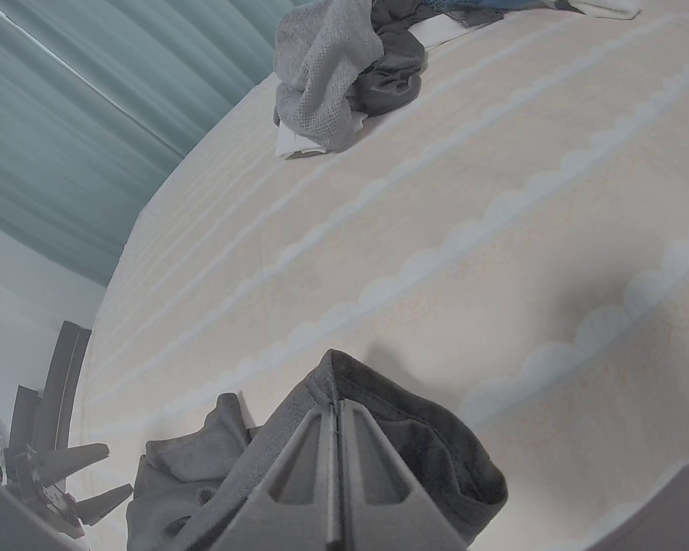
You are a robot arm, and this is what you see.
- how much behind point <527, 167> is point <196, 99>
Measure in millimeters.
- Roughly 915 millimeters
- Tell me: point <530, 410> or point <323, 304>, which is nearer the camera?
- Point <530, 410>
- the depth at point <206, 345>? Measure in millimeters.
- Roughly 221 millimeters
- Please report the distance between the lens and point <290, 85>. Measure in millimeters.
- Roughly 225 millimeters
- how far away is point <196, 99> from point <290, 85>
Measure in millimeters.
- Roughly 1296 millimeters
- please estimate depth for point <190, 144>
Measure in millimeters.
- Roughly 1212 millimeters
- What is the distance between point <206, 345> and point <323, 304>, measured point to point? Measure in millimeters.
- Roughly 138 millimeters
